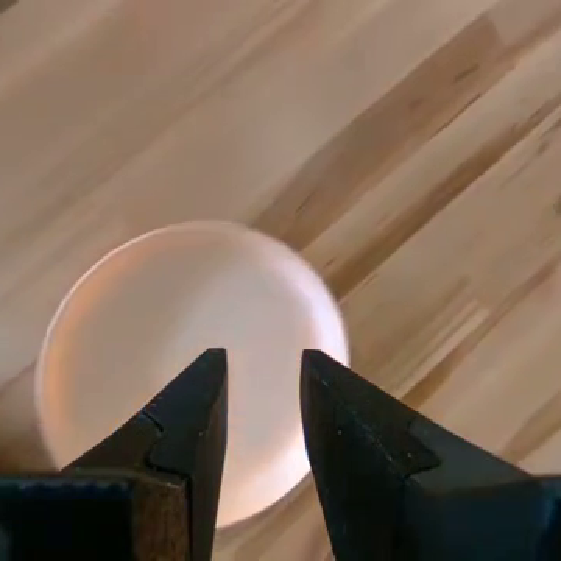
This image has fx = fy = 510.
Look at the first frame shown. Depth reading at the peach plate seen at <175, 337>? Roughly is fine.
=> 12 inches
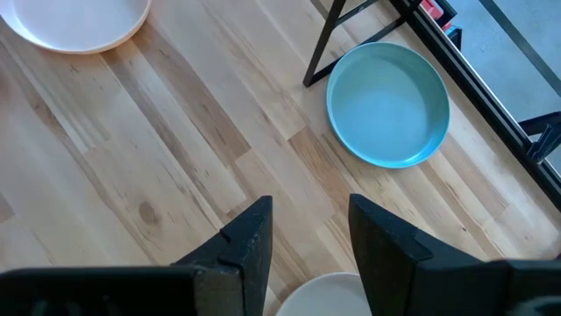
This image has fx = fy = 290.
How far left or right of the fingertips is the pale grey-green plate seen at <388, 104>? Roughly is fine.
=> 5 inches to the right
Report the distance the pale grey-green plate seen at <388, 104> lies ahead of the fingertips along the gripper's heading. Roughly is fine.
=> 13 inches
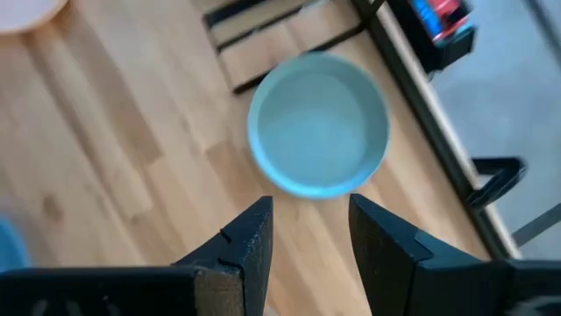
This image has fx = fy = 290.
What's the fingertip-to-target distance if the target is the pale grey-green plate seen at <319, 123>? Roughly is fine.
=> 11 inches
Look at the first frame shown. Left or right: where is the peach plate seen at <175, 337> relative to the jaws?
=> left
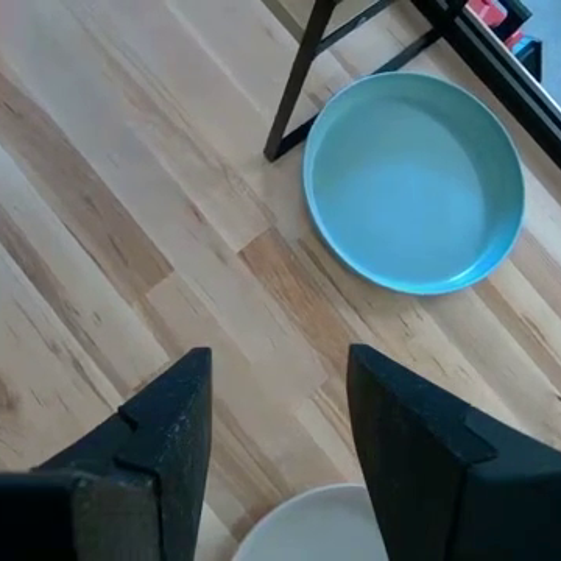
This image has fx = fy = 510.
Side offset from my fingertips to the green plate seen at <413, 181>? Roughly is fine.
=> 5 inches to the right
